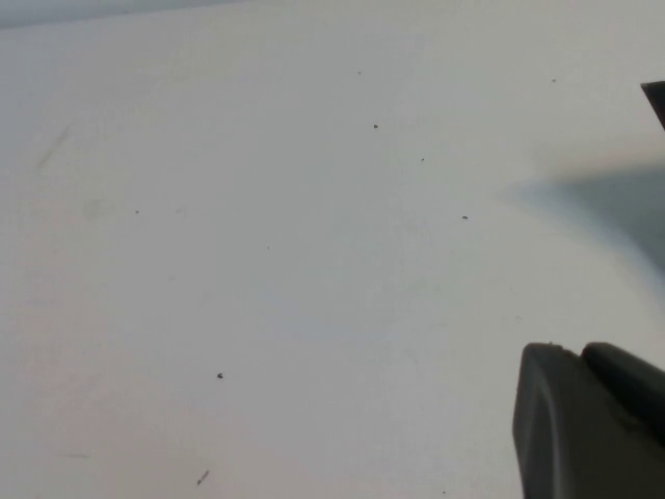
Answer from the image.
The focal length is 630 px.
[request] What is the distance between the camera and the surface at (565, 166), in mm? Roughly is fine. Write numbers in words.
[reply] Three hundred eighty-three millimetres
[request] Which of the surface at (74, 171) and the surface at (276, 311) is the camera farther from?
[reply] The surface at (74, 171)
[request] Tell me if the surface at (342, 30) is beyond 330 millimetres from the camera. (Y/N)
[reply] Y
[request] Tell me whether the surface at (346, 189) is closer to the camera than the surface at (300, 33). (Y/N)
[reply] Y
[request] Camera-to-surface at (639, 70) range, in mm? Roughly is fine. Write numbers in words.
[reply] Four hundred seventy-one millimetres
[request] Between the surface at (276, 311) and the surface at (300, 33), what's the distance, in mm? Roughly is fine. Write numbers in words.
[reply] Three hundred thirty millimetres
